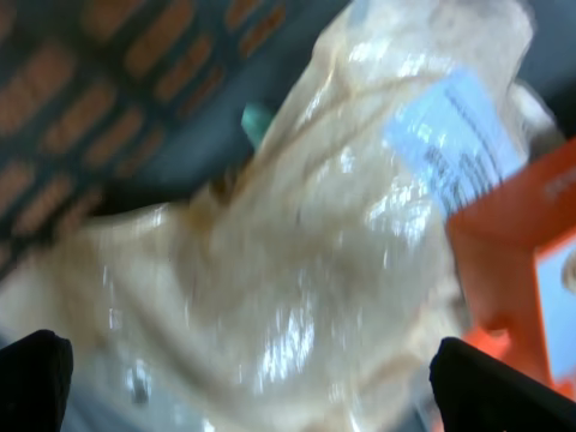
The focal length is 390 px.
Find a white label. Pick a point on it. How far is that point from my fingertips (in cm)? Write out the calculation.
Where the fingertips would meet: pixel (245, 355), depth: about 9.5 cm
White label: pixel (448, 138), depth: about 12.1 cm
Forward = object depth - fingertip depth = 12.1 - 9.5 = 2.6 cm
Right of the fingertips: about 6.3 cm
Down from the fingertips: about -5.8 cm
Straight-line distance = sqrt(forward^2 + right^2 + down^2) = sqrt(2.6^2 + 6.3^2 + (-5.8)^2) = 8.9 cm
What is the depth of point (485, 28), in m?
0.12
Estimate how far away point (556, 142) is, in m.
0.13
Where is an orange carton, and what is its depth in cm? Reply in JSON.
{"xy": [541, 235], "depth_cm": 10.0}
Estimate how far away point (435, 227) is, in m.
0.12
